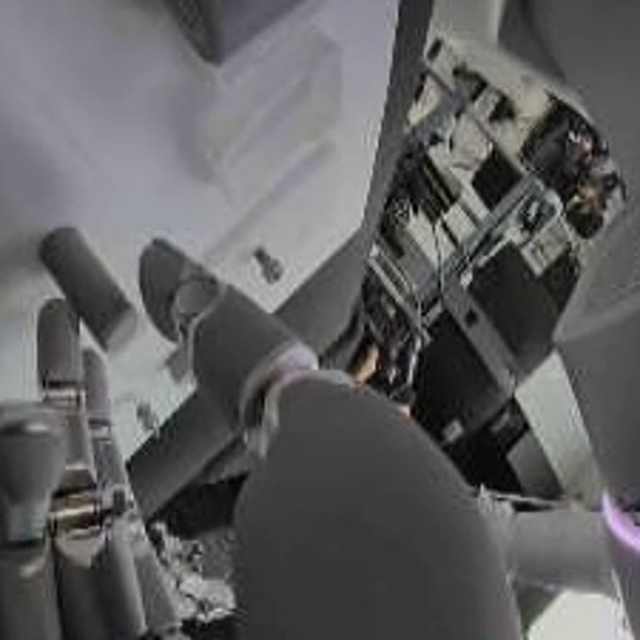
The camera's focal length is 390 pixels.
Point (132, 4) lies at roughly 97 millimetres from the camera.
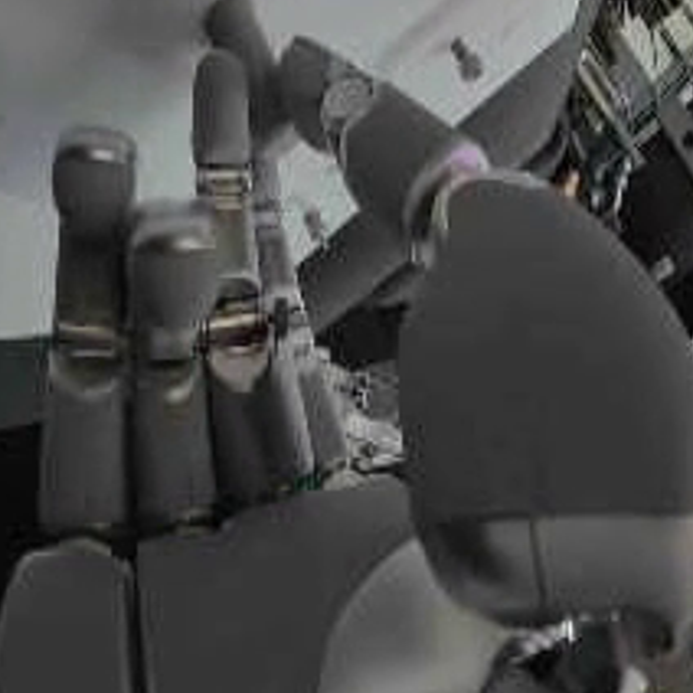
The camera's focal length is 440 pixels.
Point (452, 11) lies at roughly 185 millimetres from the camera.
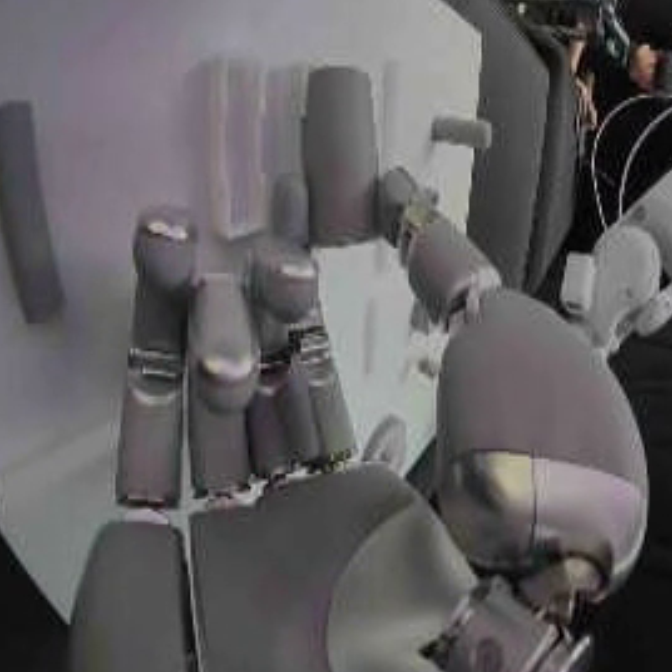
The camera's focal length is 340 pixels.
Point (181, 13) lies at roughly 89 millimetres from the camera.
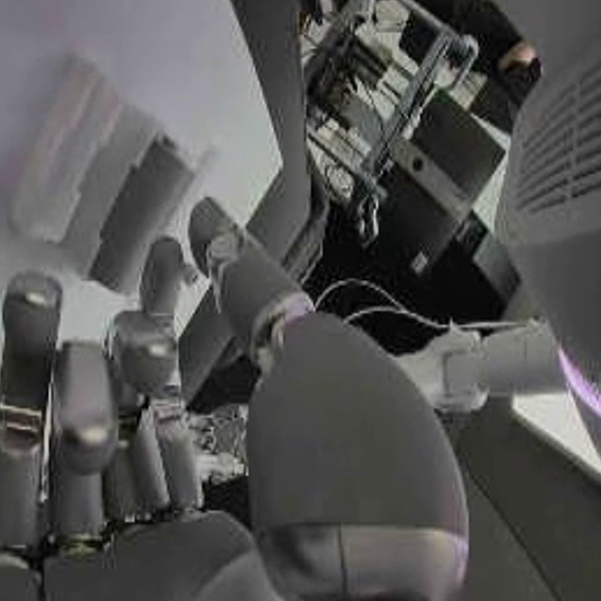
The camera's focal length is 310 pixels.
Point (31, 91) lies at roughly 65 millimetres from the camera.
